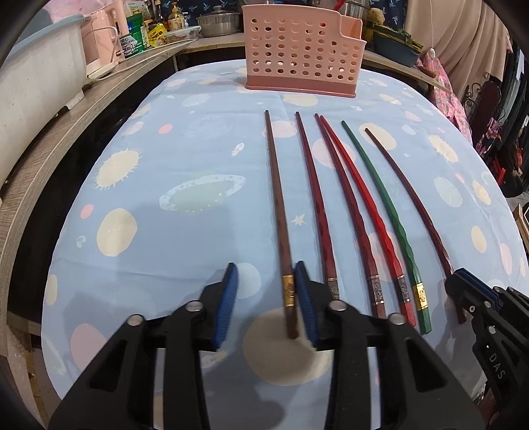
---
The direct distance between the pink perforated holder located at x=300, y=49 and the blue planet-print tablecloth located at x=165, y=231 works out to 29.0 cm.
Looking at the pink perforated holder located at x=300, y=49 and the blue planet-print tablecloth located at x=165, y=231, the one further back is the pink perforated holder.
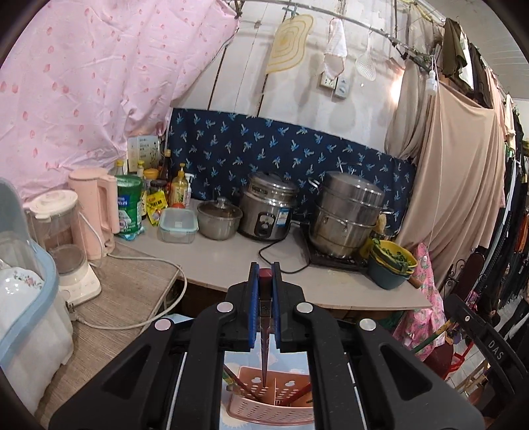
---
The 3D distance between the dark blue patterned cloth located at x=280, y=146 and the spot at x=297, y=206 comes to 34.1 cm.
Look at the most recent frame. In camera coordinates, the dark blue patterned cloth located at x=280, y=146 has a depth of 98.2 cm.
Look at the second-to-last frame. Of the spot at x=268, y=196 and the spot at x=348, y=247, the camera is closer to the spot at x=348, y=247.
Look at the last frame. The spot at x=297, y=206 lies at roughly 111.8 cm from the camera.
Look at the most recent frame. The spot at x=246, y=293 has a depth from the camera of 9.0 cm.
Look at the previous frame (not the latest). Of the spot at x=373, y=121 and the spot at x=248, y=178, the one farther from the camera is the spot at x=373, y=121.
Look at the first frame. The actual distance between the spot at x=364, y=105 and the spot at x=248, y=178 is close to 23.6 cm.
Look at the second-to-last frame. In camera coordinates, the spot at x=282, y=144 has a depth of 19.5 cm.
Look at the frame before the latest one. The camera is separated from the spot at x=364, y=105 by 25.7 cm.
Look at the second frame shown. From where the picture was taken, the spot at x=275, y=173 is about 102.4 cm away.
